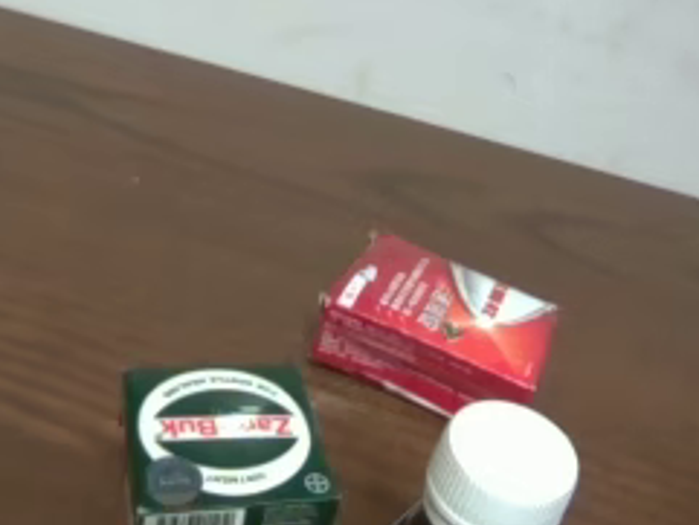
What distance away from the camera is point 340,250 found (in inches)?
18.14

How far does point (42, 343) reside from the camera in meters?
0.358

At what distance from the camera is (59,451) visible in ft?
1.035

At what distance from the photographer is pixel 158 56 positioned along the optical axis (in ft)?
1.988

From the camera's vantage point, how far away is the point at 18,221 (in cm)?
42.0

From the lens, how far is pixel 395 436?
0.359m

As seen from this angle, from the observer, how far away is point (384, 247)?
0.401 m

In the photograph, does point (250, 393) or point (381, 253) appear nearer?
point (250, 393)

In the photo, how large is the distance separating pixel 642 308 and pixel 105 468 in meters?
0.286

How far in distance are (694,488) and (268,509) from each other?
0.184 metres

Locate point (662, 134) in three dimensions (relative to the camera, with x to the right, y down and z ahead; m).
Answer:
(0.192, -0.078, 0.579)

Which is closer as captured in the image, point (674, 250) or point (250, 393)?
point (250, 393)

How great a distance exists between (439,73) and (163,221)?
218 millimetres

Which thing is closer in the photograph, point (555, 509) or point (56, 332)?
point (555, 509)

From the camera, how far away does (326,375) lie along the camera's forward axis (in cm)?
38.0

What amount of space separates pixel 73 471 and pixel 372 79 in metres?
0.350

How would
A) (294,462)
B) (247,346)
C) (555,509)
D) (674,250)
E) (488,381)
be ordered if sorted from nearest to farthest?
1. (555,509)
2. (294,462)
3. (488,381)
4. (247,346)
5. (674,250)

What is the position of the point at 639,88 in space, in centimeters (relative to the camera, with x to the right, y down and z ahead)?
(17.3, -10.4, 56.6)

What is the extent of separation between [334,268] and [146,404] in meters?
0.161

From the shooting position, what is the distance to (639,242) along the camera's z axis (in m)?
0.538

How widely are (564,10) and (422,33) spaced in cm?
8.4

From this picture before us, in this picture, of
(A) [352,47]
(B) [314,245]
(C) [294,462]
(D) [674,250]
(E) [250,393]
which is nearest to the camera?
(C) [294,462]

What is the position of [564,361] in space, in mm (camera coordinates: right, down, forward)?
(97, 45, 425)
